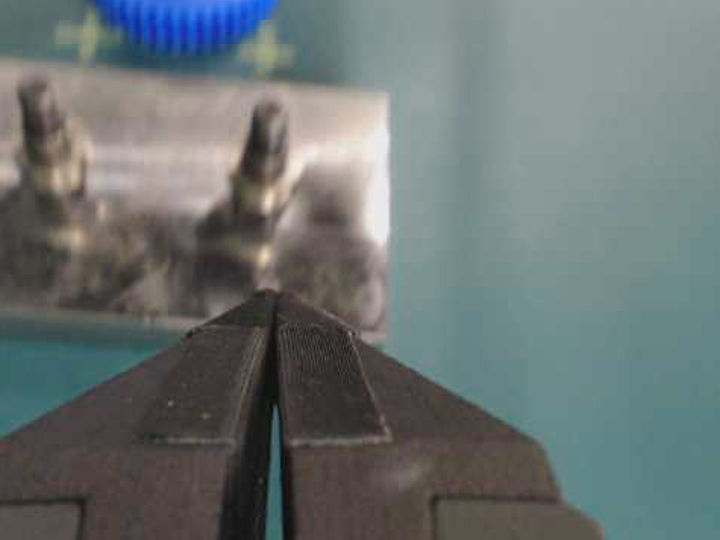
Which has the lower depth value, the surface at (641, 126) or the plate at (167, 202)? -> The plate at (167, 202)
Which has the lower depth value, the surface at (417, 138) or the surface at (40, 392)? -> The surface at (40, 392)
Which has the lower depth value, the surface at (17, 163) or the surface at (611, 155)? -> The surface at (17, 163)
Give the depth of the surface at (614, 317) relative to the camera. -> 13.9 inches
